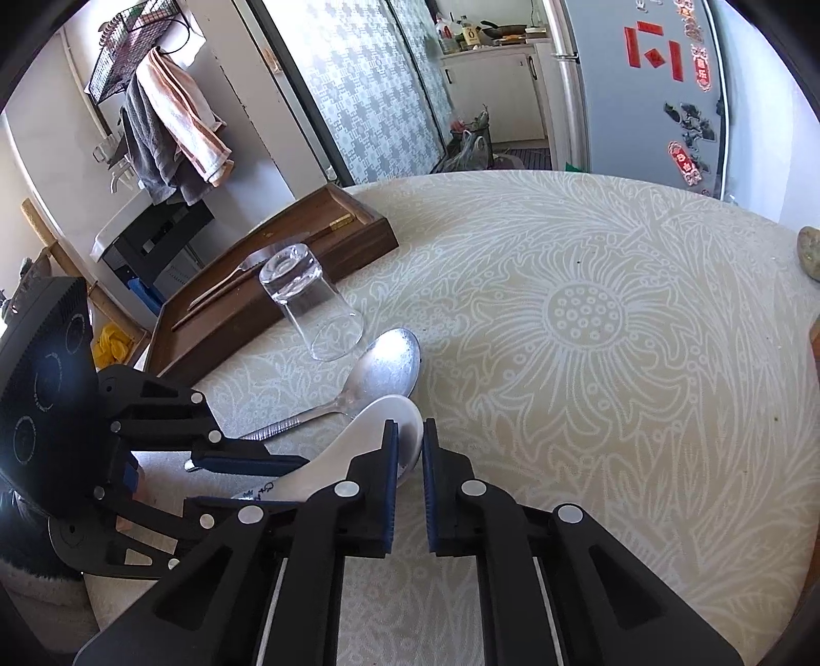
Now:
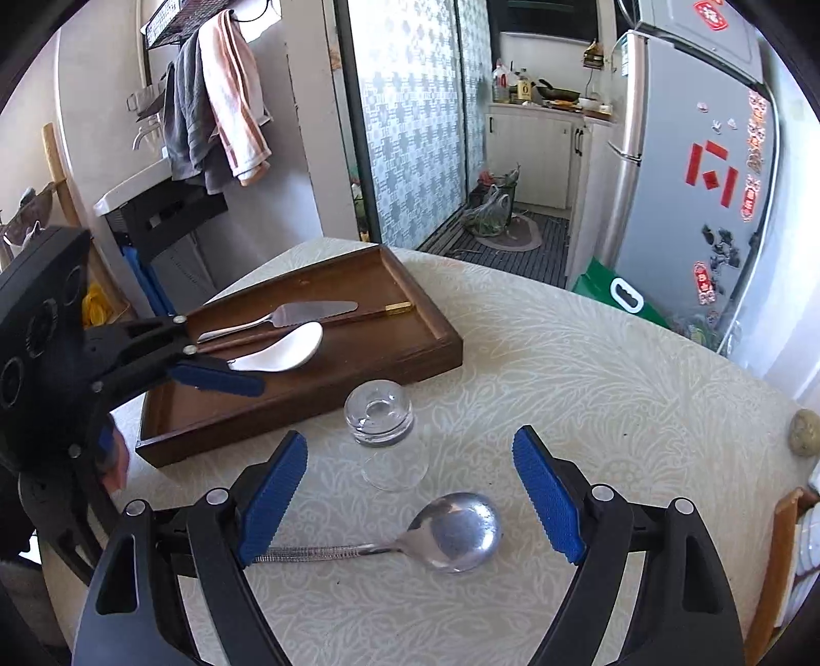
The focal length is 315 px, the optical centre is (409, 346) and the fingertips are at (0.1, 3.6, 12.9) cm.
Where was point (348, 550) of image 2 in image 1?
[291, 421]
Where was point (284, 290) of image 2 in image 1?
[252, 246]
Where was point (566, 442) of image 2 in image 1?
[506, 279]
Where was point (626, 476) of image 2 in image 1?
[586, 300]
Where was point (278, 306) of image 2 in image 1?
[246, 257]
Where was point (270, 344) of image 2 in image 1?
[242, 285]
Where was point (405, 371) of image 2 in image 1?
[341, 260]
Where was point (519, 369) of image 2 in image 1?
[454, 234]
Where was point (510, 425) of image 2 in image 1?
[444, 278]
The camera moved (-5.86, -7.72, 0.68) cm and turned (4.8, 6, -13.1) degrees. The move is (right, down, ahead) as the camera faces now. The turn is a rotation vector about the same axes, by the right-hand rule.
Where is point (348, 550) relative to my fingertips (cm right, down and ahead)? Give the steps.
Match in image 1: (291, 421)
Lens distortion: too large to triangulate
Depth ≈ 14.9 cm
Right of the camera ≈ -3.5 cm
Down from the camera ≈ 11.6 cm
From the fingertips = (right, down, depth) - fingertips = (-3.5, 11.6, 14.9) - (0.1, 3.6, 12.9) = (-3.6, 8.0, 2.0) cm
Between the fingers? no
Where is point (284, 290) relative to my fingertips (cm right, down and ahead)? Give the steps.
Match in image 1: (252, 246)
Lens distortion: too large to triangulate
Depth ≈ 31.6 cm
Right of the camera ≈ -13.4 cm
Down from the camera ≈ -5.9 cm
From the fingertips = (right, down, depth) - fingertips = (-13.4, -5.9, 31.6) - (0.1, 3.6, 12.9) = (-13.5, -9.5, 18.7) cm
Between the fingers? no
